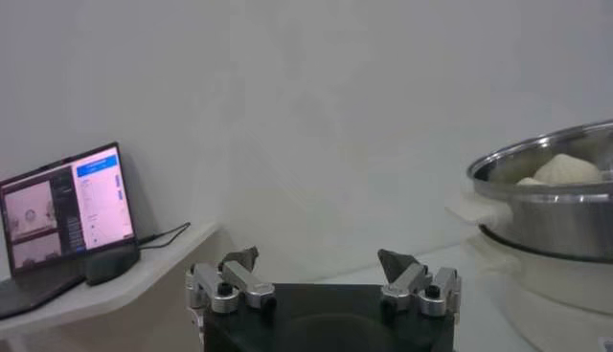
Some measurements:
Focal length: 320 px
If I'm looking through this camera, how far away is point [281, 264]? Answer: approximately 75.1 cm
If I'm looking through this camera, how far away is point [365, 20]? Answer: approximately 65.2 cm
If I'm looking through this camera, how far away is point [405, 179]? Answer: approximately 69.1 cm
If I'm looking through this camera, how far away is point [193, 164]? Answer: approximately 74.3 cm
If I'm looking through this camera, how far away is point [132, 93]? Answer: approximately 73.7 cm
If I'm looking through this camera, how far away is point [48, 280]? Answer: approximately 59.1 cm
